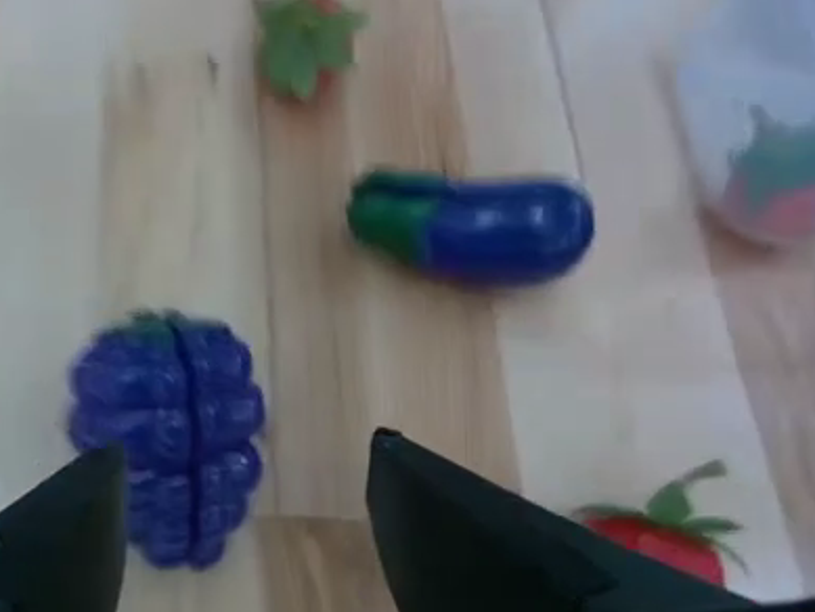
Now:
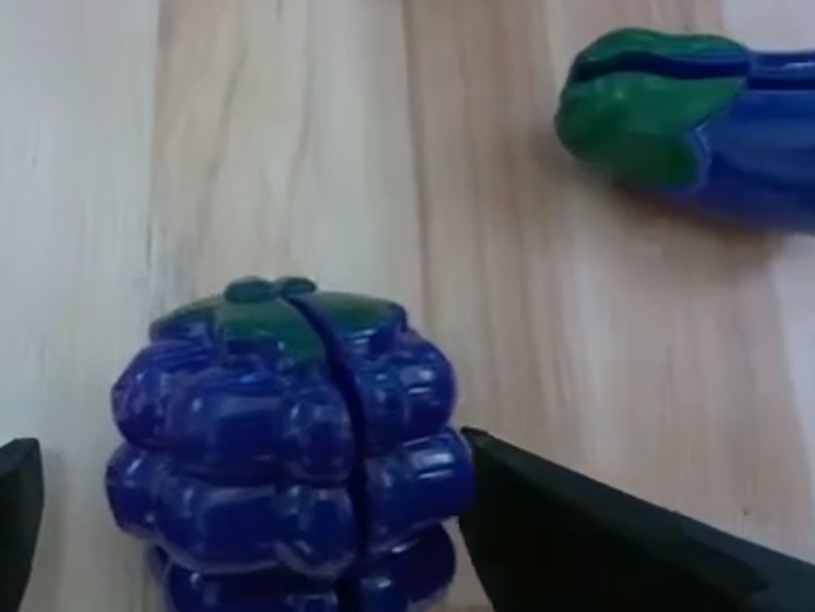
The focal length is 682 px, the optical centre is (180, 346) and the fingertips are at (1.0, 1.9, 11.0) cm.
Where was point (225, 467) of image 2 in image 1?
[124, 406]
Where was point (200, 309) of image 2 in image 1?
[115, 328]
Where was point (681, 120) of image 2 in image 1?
[410, 219]
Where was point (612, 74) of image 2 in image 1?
[372, 192]
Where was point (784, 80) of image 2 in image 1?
[467, 197]
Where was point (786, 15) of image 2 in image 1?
[506, 150]
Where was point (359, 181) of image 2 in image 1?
[228, 254]
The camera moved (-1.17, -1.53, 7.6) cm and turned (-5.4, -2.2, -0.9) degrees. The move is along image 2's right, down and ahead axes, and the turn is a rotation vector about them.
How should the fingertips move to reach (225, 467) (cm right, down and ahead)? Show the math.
Same point in image 1: (124, 406)
Lens distortion: small
Without the rotation = (124, 406) rotated by (5.4, 2.2, 0.9) degrees = (150, 341)
Shift in y = 341 − 467 = -126 px
Pixels from centre = 341 − 346 = -5 px
Depth = (focal length × move down − pixels from centre × move ahead) / shift = (682 × (-1.53) − (-5) × 7.6) / (-126) = (-1043.46 − (-38)) / (-126) = -1005.46 / (-126) = 8.0 cm
Right of the camera = (x − centre x) × depth / focal length = (225 − 180) × 8.0 / 682 = 0.5 cm
Down from the camera = (y − centre y) × depth / focal length = (467 − 346) × 8.0 / 682 = 1.4 cm
Offset = (right, down, depth) − fingertips = (0.5, 1.4, 8.0) − (1.0, 1.9, 11.0) = (-0.5, -0.5, -3.0) cm
If I closed now, would that point be between the fingertips? maybe
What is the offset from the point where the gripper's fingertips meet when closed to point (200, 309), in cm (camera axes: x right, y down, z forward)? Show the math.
Same point in image 1: (115, 328)
Lens distortion: small
Without the rotation = (115, 328) rotated by (5.4, 2.2, 0.9) degrees = (142, 263)
Shift in x = 142 − 200 = -58 px
Pixels from centre = 142 − 180 = -38 px
Depth = (focal length × move right − pixels from centre × move ahead) / shift = (682 × (-1.17) − (-38) × 7.6) / (-58) = (-797.94 − (-288.8)) / (-58) = -509.14 / (-58) = 8.8 cm
Right of the camera = (x − centre x) × depth / focal length = (200 − 180) × 8.8 / 682 = 0.3 cm
Down from the camera = (y − centre y) × depth / focal length = (309 − 346) × 8.8 / 682 = -0.5 cm
Offset = (right, down, depth) − fingertips = (0.3, -0.5, 8.8) − (1.0, 1.9, 11.0) = (-0.7, -2.4, -2.2) cm
If I closed now, would that point be between the fingertips? no
